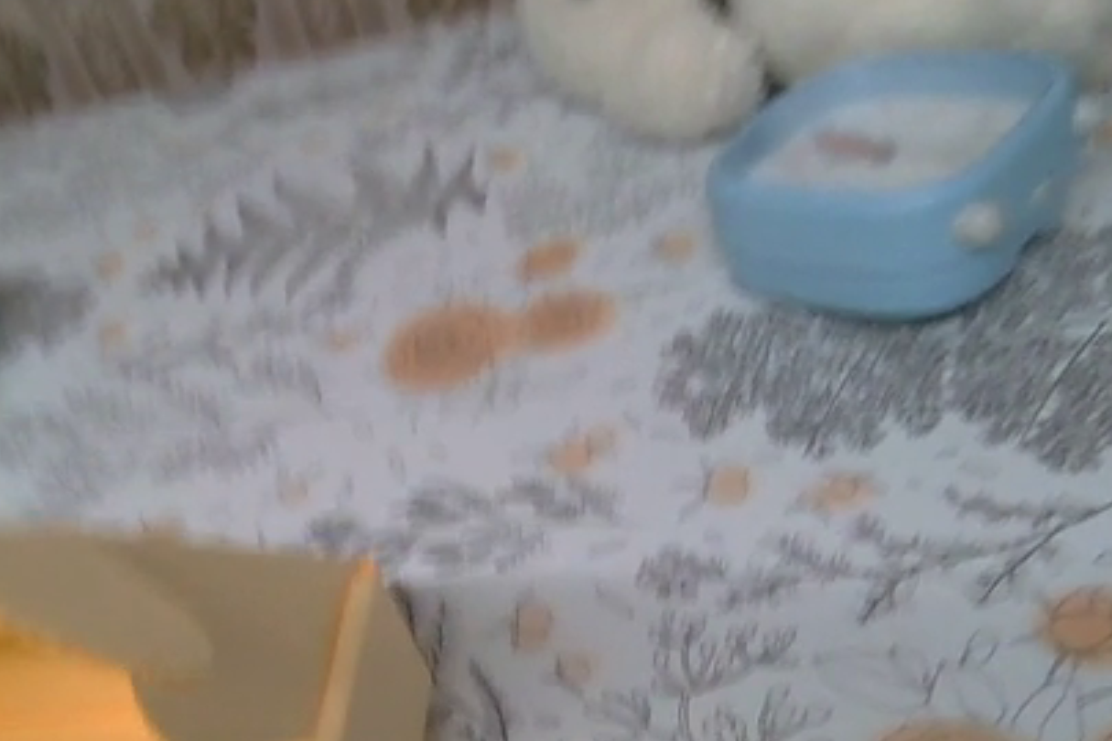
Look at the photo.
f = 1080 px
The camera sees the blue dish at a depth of 29 cm.
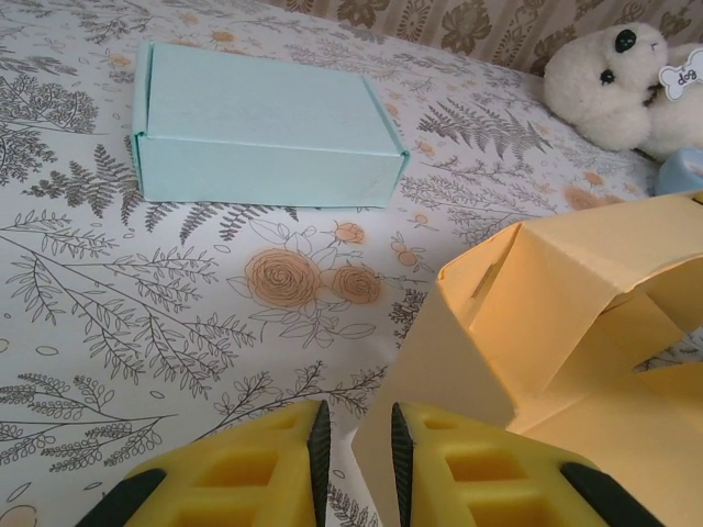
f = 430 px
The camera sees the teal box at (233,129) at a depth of 23 cm.
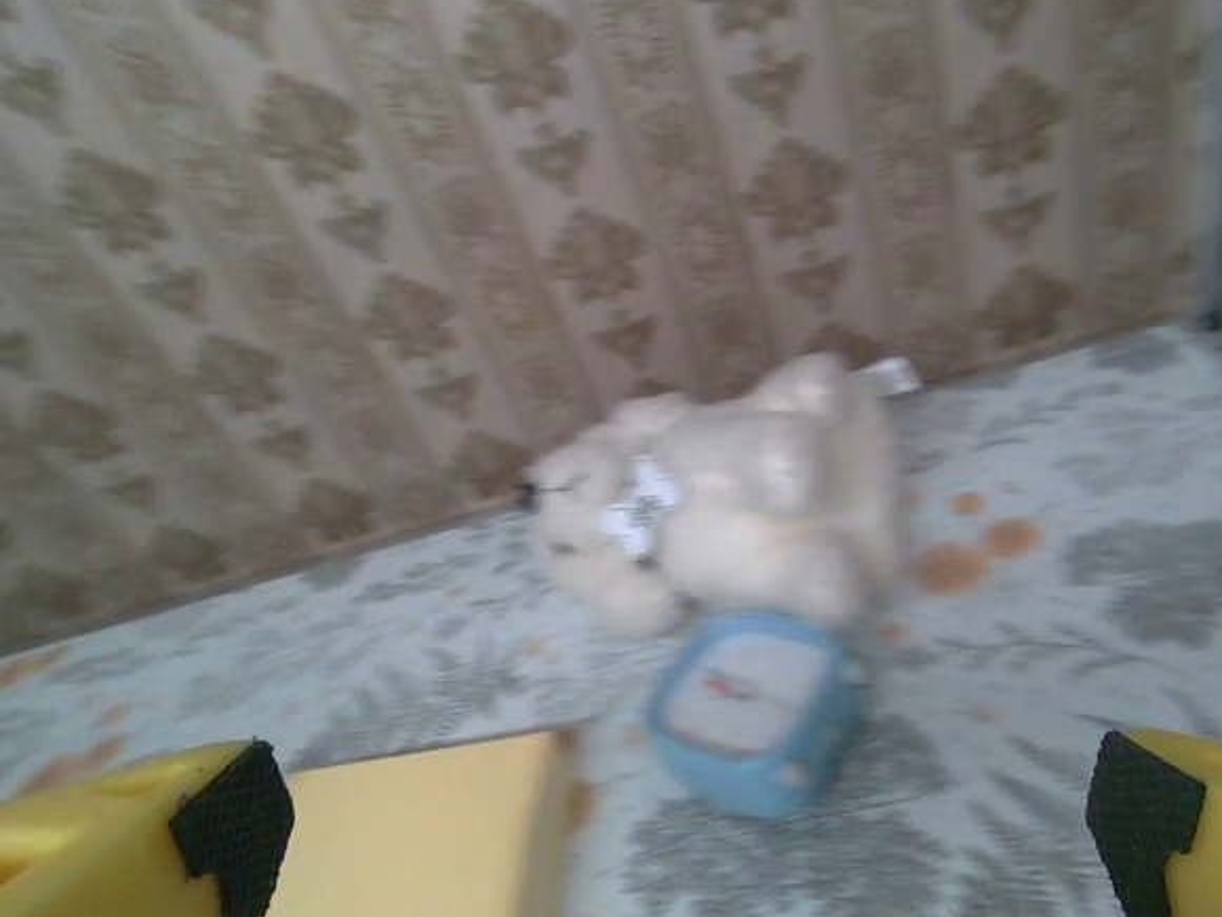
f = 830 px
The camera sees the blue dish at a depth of 35 cm.
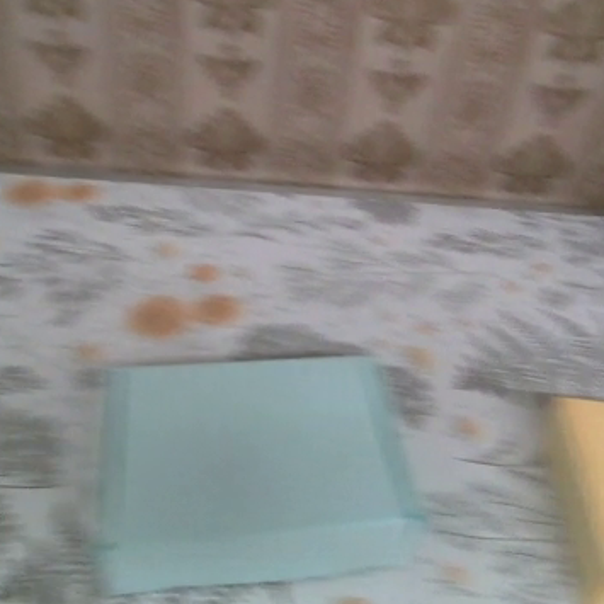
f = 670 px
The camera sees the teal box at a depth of 33 cm.
